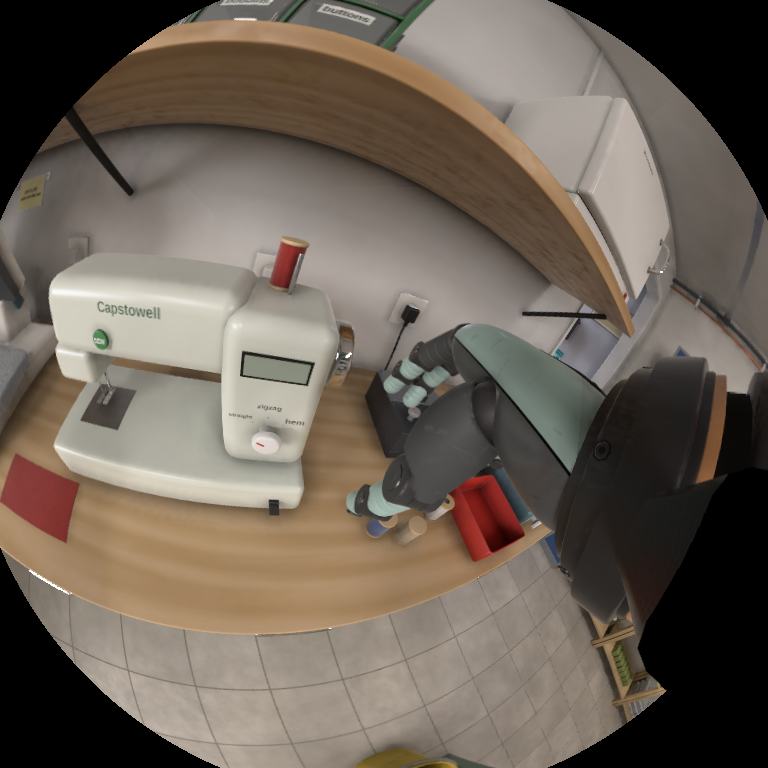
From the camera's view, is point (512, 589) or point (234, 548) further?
point (512, 589)

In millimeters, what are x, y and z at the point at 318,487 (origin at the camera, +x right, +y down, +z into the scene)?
(-106, 167, 373)

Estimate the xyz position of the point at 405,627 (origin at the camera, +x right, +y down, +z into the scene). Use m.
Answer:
(0.104, 1.176, 0.806)

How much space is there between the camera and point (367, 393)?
595mm

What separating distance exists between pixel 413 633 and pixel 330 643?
0.41 meters

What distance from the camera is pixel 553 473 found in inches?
1.73

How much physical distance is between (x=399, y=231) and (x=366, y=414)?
0.42 m

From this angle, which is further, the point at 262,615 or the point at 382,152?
the point at 382,152

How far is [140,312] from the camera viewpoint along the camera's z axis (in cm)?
13.6

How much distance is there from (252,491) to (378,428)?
0.30 metres

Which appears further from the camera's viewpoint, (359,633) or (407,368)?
(359,633)

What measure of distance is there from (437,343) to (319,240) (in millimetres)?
442

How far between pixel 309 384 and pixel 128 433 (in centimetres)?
27.8

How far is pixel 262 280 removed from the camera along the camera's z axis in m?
0.24

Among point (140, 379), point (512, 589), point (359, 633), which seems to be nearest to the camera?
point (140, 379)

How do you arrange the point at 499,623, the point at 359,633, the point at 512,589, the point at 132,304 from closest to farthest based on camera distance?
the point at 132,304, the point at 359,633, the point at 499,623, the point at 512,589

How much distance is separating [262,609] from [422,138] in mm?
584

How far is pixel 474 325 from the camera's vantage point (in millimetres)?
108

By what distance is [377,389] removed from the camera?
0.55m

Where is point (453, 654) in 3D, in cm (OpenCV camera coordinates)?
(35.5, 138.0, 70.7)

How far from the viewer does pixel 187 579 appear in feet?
0.56

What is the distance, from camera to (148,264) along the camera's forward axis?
0.495 feet

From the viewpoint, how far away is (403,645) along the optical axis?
28.36 inches
